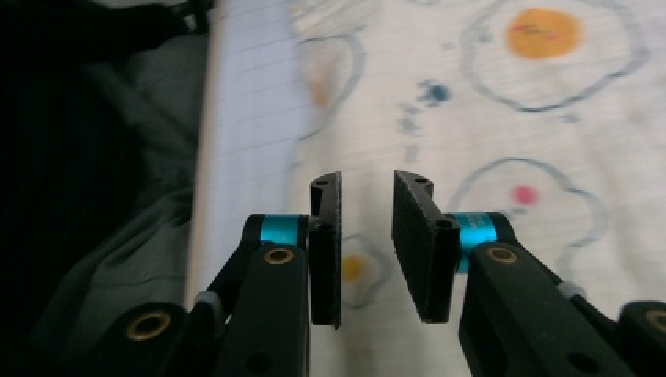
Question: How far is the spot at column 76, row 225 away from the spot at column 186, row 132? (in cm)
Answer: ~12.4 cm

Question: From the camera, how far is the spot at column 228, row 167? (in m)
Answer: Roughly 0.174 m from the viewpoint.

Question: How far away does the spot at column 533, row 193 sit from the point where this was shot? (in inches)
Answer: Roughly 5.3 in.

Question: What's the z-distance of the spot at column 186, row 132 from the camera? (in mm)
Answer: 331 mm from the camera.

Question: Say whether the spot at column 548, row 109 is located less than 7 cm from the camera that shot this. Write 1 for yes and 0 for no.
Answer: 0

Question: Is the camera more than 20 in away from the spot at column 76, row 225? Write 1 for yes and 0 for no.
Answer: 0

